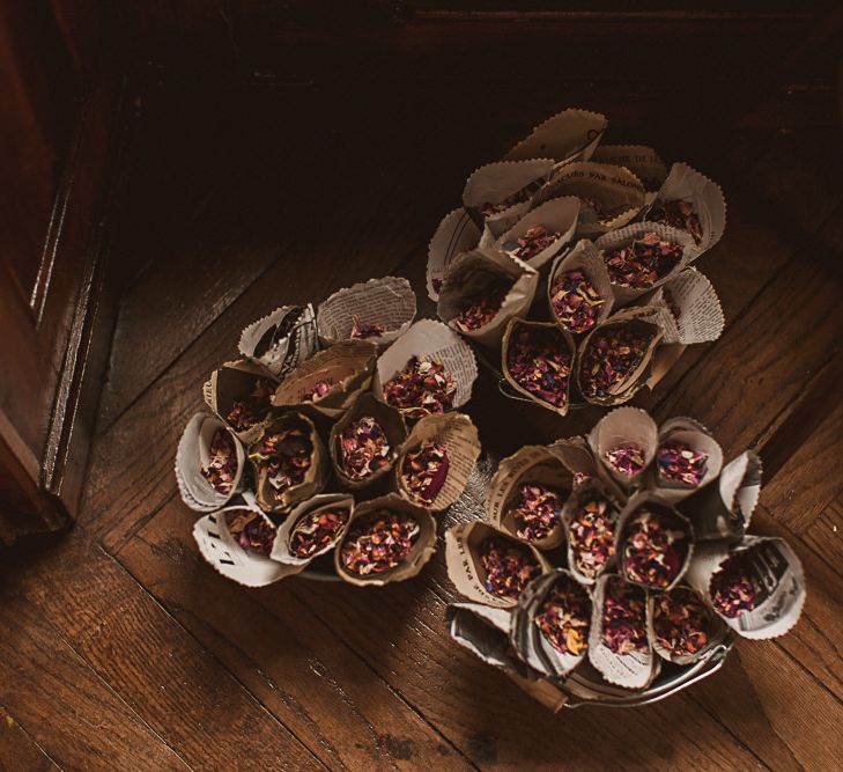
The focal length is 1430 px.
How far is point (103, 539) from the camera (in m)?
1.059
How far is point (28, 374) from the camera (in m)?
0.976
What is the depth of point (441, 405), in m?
1.014
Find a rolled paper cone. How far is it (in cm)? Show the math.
Position in the image: (764, 581)
Opposite edges: (699, 546), (800, 614)
Size in pixels = √((800 - 699)² + (614 - 546)²) = 122 px
Actual size ≈ 8.0 cm
Depth = focal length × actual size / size in pixels = 1430 × 8.0 / 122 = 93.8 cm
